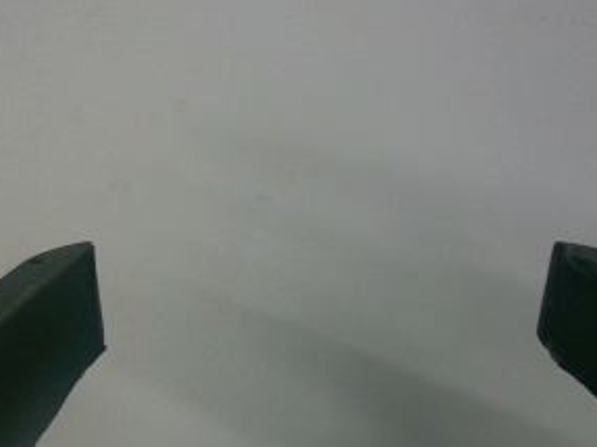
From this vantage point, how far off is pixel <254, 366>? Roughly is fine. Its depth is about 15cm.
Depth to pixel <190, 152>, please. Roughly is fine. Maybe 18cm.
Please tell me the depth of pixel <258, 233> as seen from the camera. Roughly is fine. Looks like 17cm.
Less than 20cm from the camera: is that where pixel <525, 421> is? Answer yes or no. Yes.
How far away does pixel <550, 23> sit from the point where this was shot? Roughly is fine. Roughly 20cm from the viewpoint.
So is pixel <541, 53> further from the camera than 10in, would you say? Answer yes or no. No.
